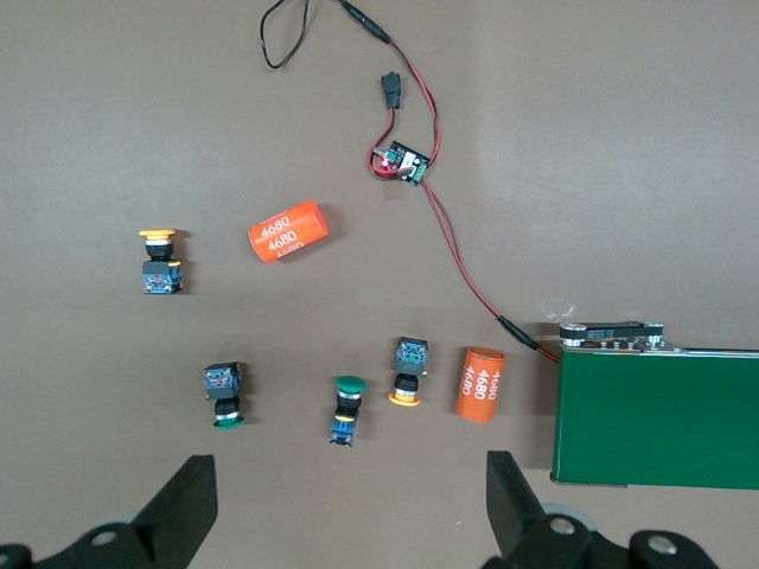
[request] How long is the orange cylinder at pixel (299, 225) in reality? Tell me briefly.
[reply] That's around 8.5 cm.
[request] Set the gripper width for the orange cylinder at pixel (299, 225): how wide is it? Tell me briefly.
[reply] Just about 4.5 cm.
